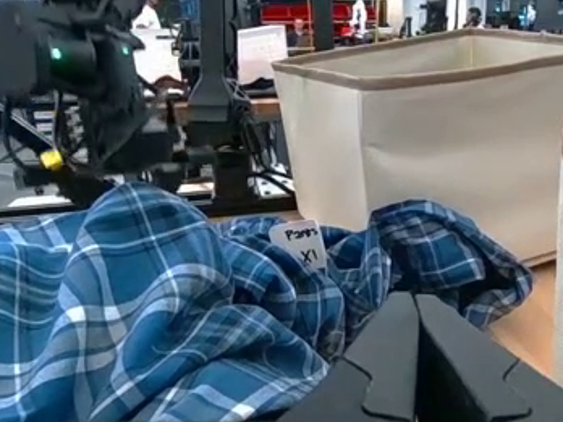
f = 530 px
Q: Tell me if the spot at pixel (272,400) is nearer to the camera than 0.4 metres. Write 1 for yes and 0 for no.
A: 1
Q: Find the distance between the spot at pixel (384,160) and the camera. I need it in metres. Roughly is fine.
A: About 0.45 metres
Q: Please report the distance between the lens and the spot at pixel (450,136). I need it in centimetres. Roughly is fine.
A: About 45 centimetres
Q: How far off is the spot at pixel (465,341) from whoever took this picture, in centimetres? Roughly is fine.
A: About 8 centimetres
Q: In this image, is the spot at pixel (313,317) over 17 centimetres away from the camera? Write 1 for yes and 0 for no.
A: 1
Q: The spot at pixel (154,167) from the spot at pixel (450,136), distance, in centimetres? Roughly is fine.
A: About 30 centimetres
